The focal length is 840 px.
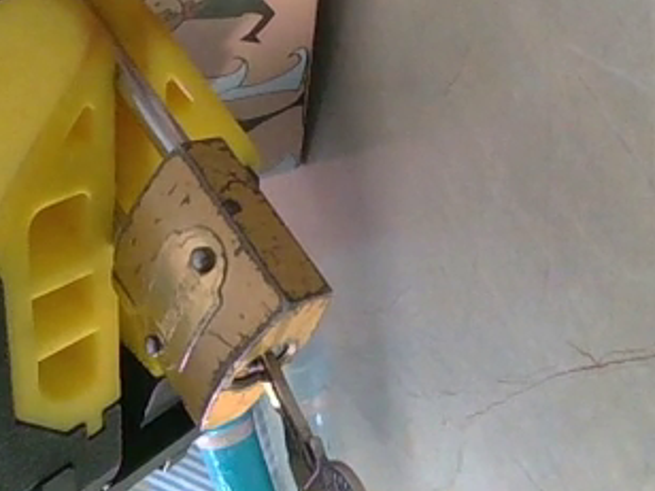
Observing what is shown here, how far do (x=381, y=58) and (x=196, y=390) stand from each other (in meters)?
0.084

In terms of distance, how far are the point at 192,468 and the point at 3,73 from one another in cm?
64.0

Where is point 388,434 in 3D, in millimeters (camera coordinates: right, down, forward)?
(18, 57, 251)

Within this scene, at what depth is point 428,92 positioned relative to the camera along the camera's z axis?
0.516ft

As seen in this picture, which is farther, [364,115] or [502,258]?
[364,115]

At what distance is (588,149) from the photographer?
0.116 meters

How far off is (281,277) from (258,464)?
0.390 metres

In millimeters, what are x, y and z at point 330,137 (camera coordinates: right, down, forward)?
(1, -28, 220)

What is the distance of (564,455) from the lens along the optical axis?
14.8cm

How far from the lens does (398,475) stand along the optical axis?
0.251 meters

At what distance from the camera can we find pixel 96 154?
0.369ft

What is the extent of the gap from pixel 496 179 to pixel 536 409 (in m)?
0.044

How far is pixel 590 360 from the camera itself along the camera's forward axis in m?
0.131

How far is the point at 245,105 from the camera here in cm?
19.1

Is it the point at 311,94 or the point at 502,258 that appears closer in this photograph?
the point at 502,258

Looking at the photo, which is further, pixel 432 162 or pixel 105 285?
pixel 432 162

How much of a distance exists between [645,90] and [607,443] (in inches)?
2.35

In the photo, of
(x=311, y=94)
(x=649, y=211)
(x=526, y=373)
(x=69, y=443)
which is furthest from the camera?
(x=311, y=94)

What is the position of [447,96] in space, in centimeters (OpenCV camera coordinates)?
(2.2, -2.7, 15.1)

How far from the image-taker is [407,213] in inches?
7.29

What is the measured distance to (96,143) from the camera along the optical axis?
112mm

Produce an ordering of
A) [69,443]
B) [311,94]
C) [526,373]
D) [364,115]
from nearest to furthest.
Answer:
1. [69,443]
2. [526,373]
3. [364,115]
4. [311,94]

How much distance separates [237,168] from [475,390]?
8.7cm
